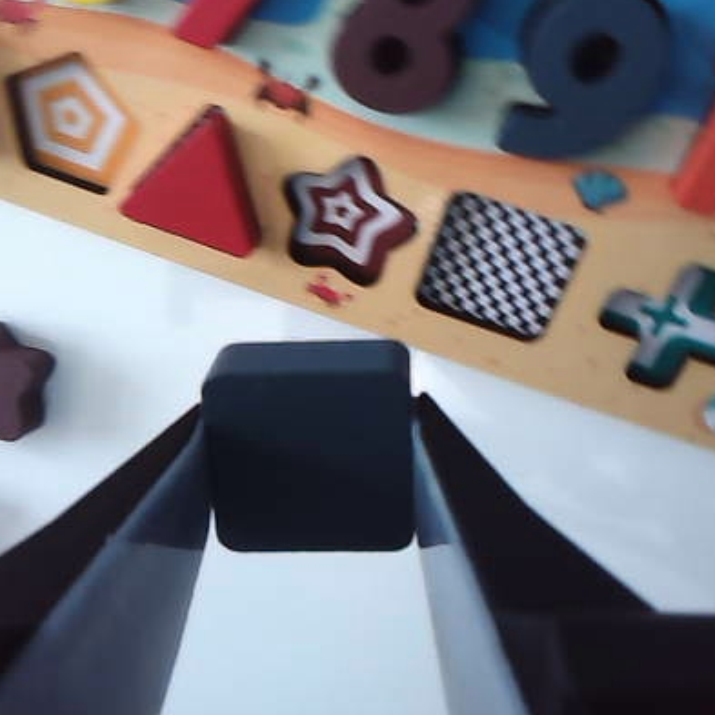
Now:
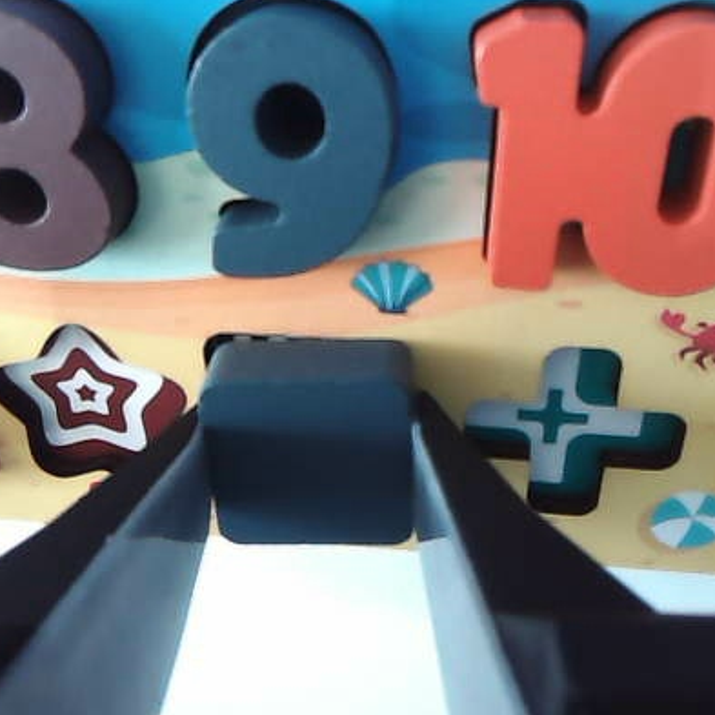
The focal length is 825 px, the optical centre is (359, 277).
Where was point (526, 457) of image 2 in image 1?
[638, 340]
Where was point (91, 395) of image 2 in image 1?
[344, 213]
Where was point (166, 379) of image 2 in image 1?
[407, 216]
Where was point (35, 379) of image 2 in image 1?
[309, 190]
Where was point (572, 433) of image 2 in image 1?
[671, 333]
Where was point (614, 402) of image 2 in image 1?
[712, 316]
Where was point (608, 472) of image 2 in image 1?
[689, 364]
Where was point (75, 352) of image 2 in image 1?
[347, 178]
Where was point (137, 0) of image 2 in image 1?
out of view
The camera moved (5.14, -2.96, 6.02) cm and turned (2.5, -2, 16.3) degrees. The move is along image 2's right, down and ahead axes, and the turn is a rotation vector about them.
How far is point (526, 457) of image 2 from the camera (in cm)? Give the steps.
Same point in image 1: (638, 340)
Lens distortion: small
Corrected for the turn = (638, 340) rotated by (-2.5, 2, -16.3) degrees = (683, 291)
Parallax in y = 291 - 457 = -166 px
Pixels from centre = 291 - 277 = 14 px
Depth = (focal length × move down - pixels from centre × move ahead) / parallax = (825 × (-2.96) - 14 × 6.02) / (-166) = (-2442 - 84.28) / (-166) = -2526.28 / (-166) = 15.2 cm
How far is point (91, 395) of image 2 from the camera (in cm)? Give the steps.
Same point in image 1: (344, 213)
Lens distortion: small
Corrected for the turn = (344, 213) rotated by (-2.5, 2, -16.3) degrees = (360, 251)
Parallax in x = 360 - 91 = 269 px
Pixels from centre = 360 - 359 = 1 px
Depth = (focal length × move right - pixels from centre × move ahead) / parallax = (825 × 5.14 - 1 × 6.02) / 269 = (4240.5 - 6.02) / 269 = 4234.48 / 269 = 15.7 cm
